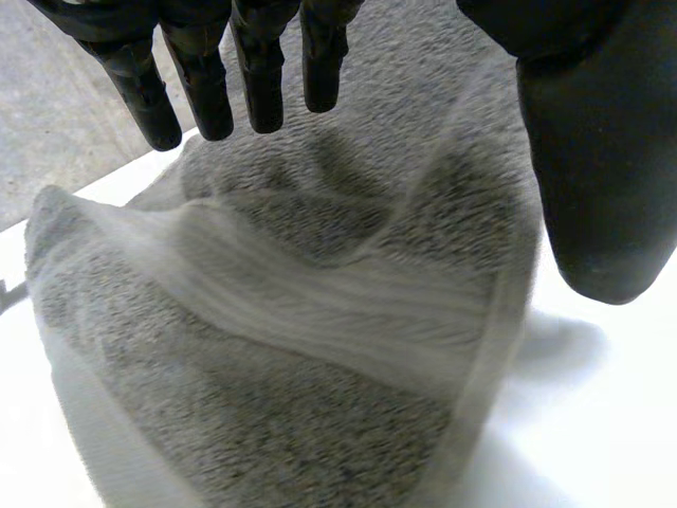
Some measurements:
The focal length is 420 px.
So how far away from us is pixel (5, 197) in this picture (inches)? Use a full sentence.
The camera is separated from pixel (5, 197) by 22.5 inches.

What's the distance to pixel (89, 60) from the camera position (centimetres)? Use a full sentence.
The range from the camera to pixel (89, 60) is 59.4 centimetres.

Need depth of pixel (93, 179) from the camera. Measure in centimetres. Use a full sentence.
Measured from the camera, pixel (93, 179) is 63.0 centimetres away.

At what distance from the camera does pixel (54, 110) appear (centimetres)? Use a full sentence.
In this image, the depth of pixel (54, 110) is roughly 58.3 centimetres.

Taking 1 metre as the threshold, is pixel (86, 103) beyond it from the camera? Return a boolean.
False

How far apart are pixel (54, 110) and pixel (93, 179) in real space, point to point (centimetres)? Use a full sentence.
The direct distance between pixel (54, 110) and pixel (93, 179) works out to 10.4 centimetres.

